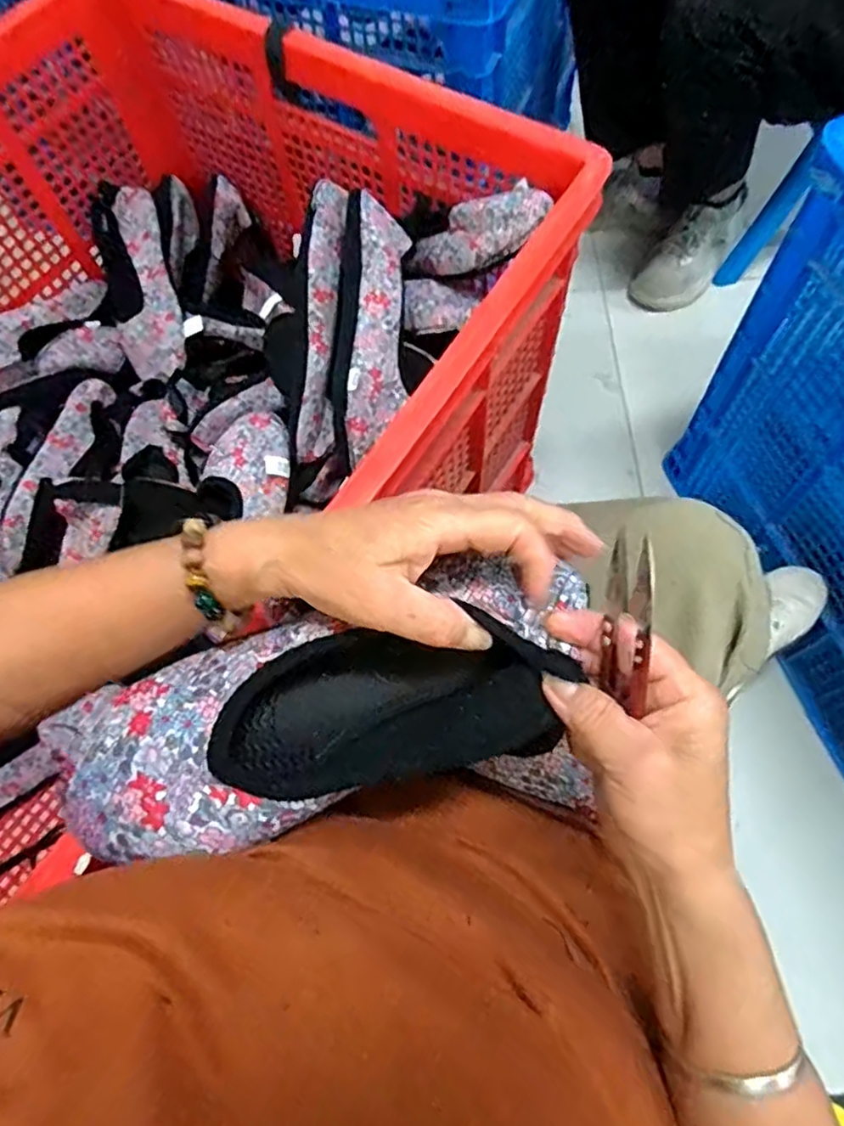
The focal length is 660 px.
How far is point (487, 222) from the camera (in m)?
0.583
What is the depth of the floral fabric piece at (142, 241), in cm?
84.6
